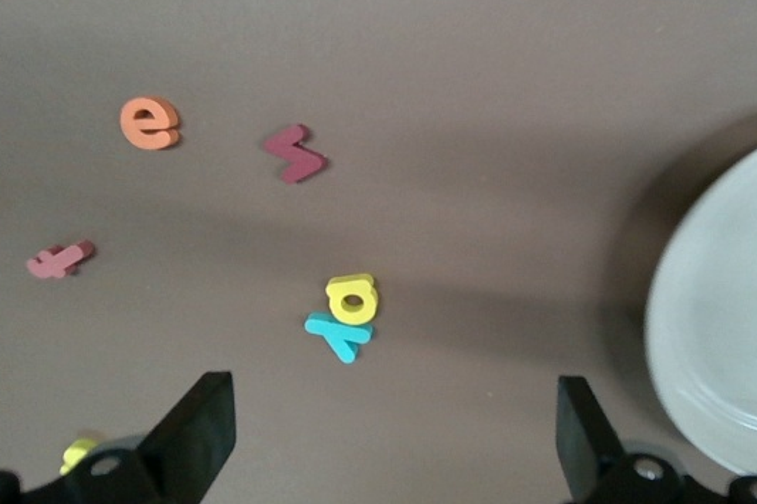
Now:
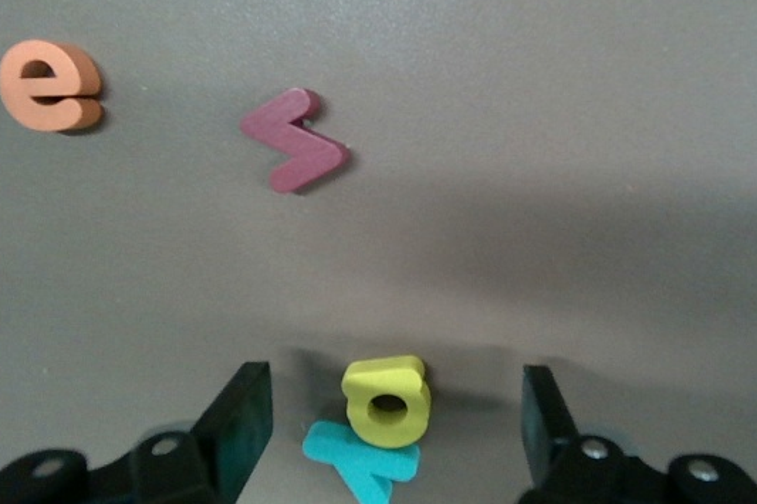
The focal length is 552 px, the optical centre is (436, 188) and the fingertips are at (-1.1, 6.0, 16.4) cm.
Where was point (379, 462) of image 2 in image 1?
[348, 333]
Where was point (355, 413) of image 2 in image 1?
[334, 306]
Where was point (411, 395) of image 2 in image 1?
[366, 295]
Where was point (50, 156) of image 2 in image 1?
[150, 163]
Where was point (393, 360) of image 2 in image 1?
[355, 276]
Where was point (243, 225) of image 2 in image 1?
[265, 200]
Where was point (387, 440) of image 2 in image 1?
[352, 320]
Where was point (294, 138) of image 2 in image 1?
[294, 153]
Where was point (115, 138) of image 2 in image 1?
[188, 151]
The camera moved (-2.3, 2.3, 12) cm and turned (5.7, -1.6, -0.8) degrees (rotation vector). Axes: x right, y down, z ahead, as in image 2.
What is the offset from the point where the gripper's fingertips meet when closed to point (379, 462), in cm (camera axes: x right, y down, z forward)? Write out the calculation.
In image 1: (348, 333)
Lens distortion: small
Corrected for the turn = (348, 333) rotated by (-5.7, 1.6, 0.8) degrees = (359, 392)
Parallax in y = 392 - 462 = -70 px
Pixels from centre = 392 - 188 = 204 px
Depth = (focal length × move down - pixels from centre × move ahead) / parallax = (552 × 2.3 - 204 × 12) / (-70) = (1269.6 - 2448) / (-70) = -1178.4 / (-70) = 16.8 cm
Right of the camera = (x - centre x) × depth / focal length = (379 - 436) × 16.8 / 552 = -1.7 cm
Down from the camera = (y - centre y) × depth / focal length = (462 - 188) × 16.8 / 552 = 8.3 cm
From the fingertips = (right, down, depth) - fingertips = (-1.7, 8.3, 16.8) - (-1.1, 6.0, 16.4) = (-0.6, 2.3, 0.4) cm
Between the fingers? no
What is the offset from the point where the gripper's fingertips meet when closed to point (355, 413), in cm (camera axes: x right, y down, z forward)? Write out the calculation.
In image 1: (334, 306)
Lens distortion: small
Corrected for the turn = (334, 306) rotated by (-5.7, 1.6, 0.8) degrees = (345, 363)
Parallax in y = 363 - 413 = -50 px
Pixels from centre = 363 - 188 = 175 px
Depth = (focal length × move down - pixels from centre × move ahead) / parallax = (552 × 2.3 - 175 × 12) / (-50) = (1269.6 - 2100) / (-50) = -830.4 / (-50) = 16.6 cm
Right of the camera = (x - centre x) × depth / focal length = (355 - 436) × 16.6 / 552 = -2.4 cm
Down from the camera = (y - centre y) × depth / focal length = (413 - 188) × 16.6 / 552 = 6.8 cm
From the fingertips = (right, down, depth) - fingertips = (-2.4, 6.8, 16.6) - (-1.1, 6.0, 16.4) = (-1.3, 0.8, 0.2) cm
Between the fingers? yes
